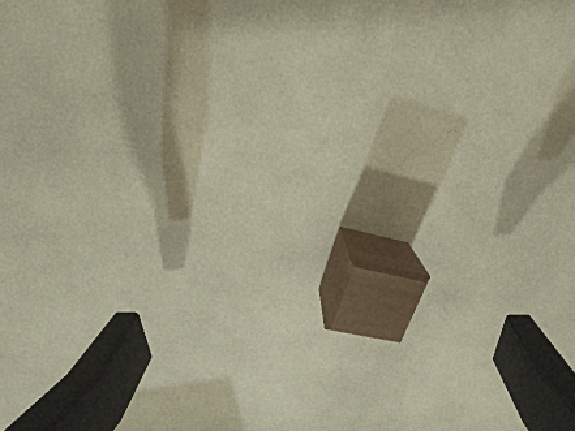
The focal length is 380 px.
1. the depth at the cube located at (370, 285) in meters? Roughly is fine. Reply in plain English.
The cube located at (370, 285) sits 0.11m from the camera.
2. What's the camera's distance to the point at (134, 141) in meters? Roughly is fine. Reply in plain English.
The distance between the lens and the point at (134, 141) is 0.12m.
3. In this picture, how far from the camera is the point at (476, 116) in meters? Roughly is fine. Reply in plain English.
From the viewpoint of this photo, the point at (476, 116) is 0.11m away.
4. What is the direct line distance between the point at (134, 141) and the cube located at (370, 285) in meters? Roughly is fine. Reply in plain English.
A string stretched from the point at (134, 141) to the cube located at (370, 285) would measure 0.08m.
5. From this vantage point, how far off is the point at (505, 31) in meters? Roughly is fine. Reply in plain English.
In camera coordinates, the point at (505, 31) has a depth of 0.11m.
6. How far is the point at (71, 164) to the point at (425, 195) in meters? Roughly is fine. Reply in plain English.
Straight-line distance, the point at (71, 164) to the point at (425, 195): 0.11m.
